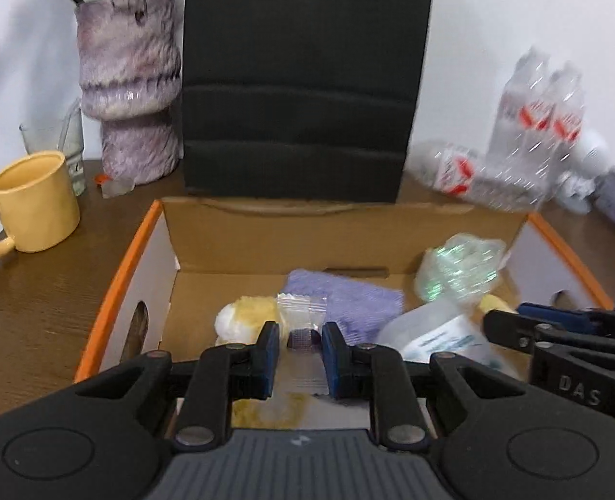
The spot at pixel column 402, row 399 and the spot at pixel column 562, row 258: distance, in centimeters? 26.3 centimeters
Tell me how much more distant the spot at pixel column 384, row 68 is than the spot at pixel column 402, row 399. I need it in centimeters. 26.2 centimeters
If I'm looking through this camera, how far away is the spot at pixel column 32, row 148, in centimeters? 33.3 centimeters
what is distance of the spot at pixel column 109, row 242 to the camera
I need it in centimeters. 33.3 centimeters
